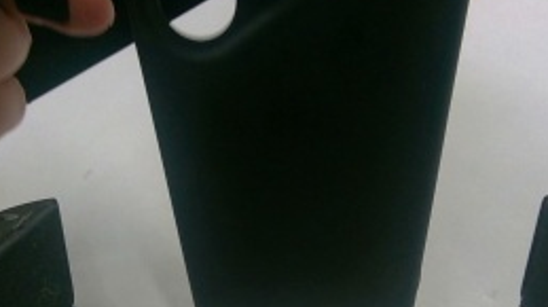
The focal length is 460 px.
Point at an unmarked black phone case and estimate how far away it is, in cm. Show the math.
Position in the image: (299, 102)
Edge pixels: (161, 148), (441, 148)
Size in the image = 441 − 161 = 280 px
Physical size ≈ 7.1 cm
Distance = focal length × physical size / size in the image = 460 × 7.1 / 280 = 11.7 cm
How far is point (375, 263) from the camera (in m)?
0.133
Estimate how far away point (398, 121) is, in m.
0.111
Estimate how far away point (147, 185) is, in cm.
31.4
